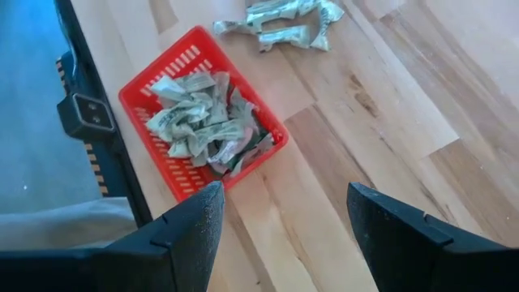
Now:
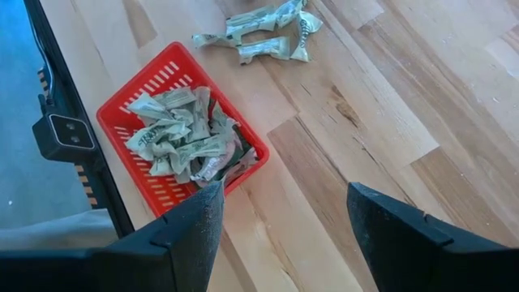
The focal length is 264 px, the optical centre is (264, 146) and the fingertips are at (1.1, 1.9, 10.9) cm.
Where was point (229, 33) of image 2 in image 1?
[250, 21]
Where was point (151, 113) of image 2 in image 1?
[172, 95]
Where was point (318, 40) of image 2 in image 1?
[339, 29]
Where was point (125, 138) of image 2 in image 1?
[144, 119]
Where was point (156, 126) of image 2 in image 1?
[177, 107]
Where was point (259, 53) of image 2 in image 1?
[279, 40]
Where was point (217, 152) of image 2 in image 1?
[235, 136]
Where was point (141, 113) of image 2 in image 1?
[162, 94]
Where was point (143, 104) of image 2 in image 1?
[164, 86]
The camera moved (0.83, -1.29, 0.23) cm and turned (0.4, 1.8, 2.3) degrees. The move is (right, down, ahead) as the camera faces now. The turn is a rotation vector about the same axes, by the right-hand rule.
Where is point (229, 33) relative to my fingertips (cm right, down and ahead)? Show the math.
Same point in image 1: (250, 21)
Lens distortion: small
With the camera's turn undone = (250, 21) rotated by (-0.4, -1.8, -2.3) degrees = (237, 24)
Shift in y = 24 - 33 = -9 px, too small to triangulate
Depth by eye ≈ 30.0 cm
Right of the camera = (x - centre x) × depth / focal length = (229 - 264) × 30.0 / 264 = -4.0 cm
Down from the camera = (y - centre y) × depth / focal length = (33 - 146) × 30.0 / 264 = -12.8 cm
Offset = (right, down, depth) - fingertips = (-4.0, -12.8, 30.0) - (1.1, 1.9, 10.9) = (-5.1, -14.7, 19.1) cm
Would the fingertips close on that exact spot? no
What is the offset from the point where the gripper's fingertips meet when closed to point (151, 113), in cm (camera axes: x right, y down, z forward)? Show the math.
Same point in image 1: (172, 95)
Lens distortion: small
With the camera's turn undone = (172, 95) rotated by (-0.4, -1.8, -2.3) degrees = (161, 100)
Shift in y = 100 - 113 = -13 px
Pixels from centre = 100 - 146 = -46 px
Depth = (focal length × move down - pixels from centre × move ahead) / shift = (264 × (-1.29) - (-46) × 0.23) / (-13) = (-340.56 - (-10.58)) / (-13) = -329.98 / (-13) = 25.4 cm
Right of the camera = (x - centre x) × depth / focal length = (151 - 264) × 25.4 / 264 = -10.9 cm
Down from the camera = (y - centre y) × depth / focal length = (113 - 146) × 25.4 / 264 = -3.2 cm
Offset = (right, down, depth) - fingertips = (-10.9, -3.2, 25.4) - (1.1, 1.9, 10.9) = (-12.0, -5.1, 14.5) cm
Would the fingertips close on that exact spot? no
